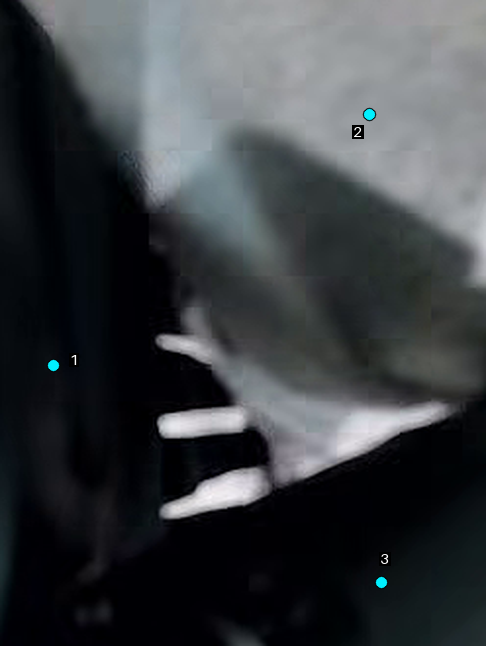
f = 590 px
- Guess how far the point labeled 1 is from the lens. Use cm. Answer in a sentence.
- From where the picture was taken, the point labeled 1 is about 6.2 cm away.
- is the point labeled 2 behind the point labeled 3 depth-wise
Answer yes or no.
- yes
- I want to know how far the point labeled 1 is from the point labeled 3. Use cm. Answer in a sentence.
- Taking depth into account, the point labeled 1 and the point labeled 3 are 4.0 cm apart.
